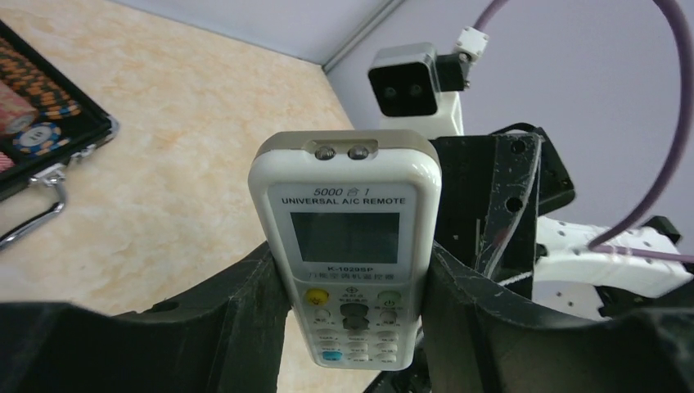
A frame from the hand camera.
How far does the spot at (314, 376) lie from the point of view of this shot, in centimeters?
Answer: 48.6
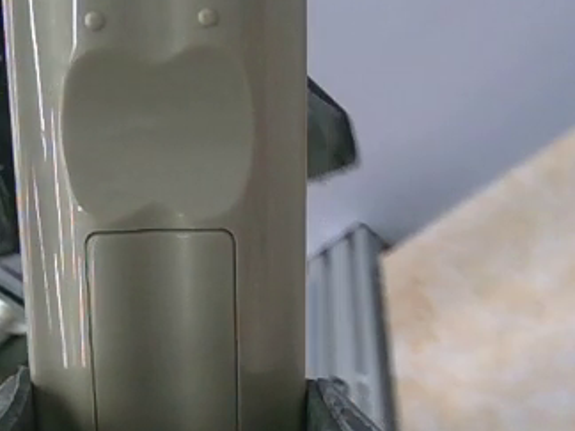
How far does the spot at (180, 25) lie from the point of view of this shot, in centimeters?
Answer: 11.6
